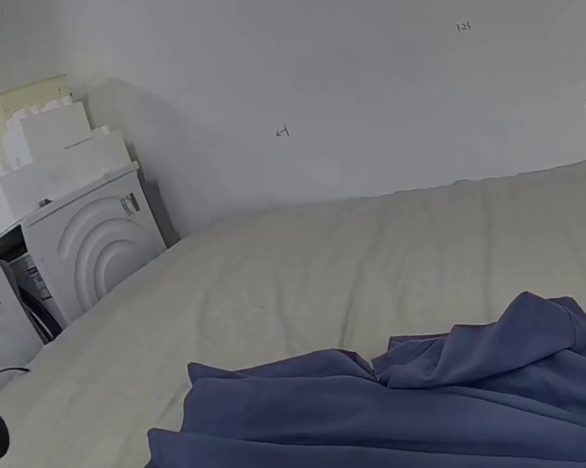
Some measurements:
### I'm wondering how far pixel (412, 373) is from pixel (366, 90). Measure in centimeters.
104.4 centimeters

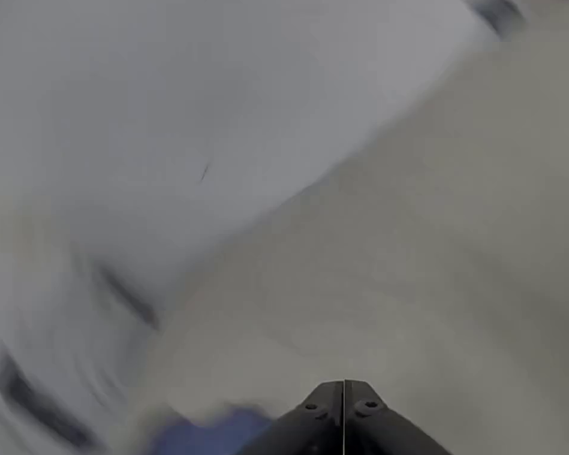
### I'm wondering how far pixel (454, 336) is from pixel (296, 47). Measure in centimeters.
100.9 centimeters

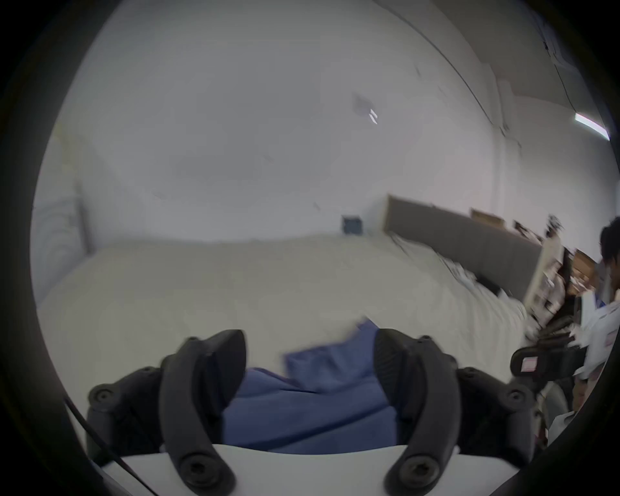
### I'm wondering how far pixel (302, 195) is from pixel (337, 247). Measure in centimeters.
40.1 centimeters

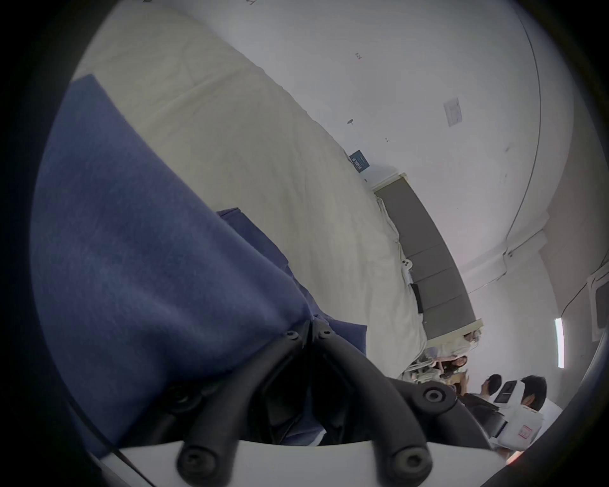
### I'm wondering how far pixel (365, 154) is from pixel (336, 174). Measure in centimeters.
88.6 centimeters

